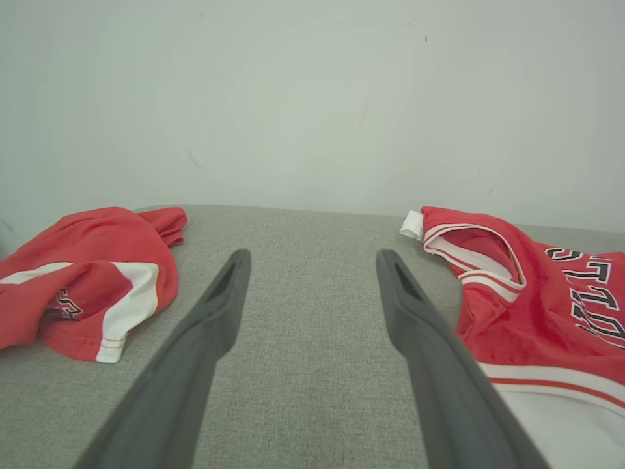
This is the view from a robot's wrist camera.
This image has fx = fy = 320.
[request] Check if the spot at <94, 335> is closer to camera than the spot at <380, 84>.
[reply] yep
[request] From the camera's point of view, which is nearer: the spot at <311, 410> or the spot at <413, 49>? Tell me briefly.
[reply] the spot at <311, 410>
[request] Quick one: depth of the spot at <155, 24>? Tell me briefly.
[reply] About 0.490 m from the camera.
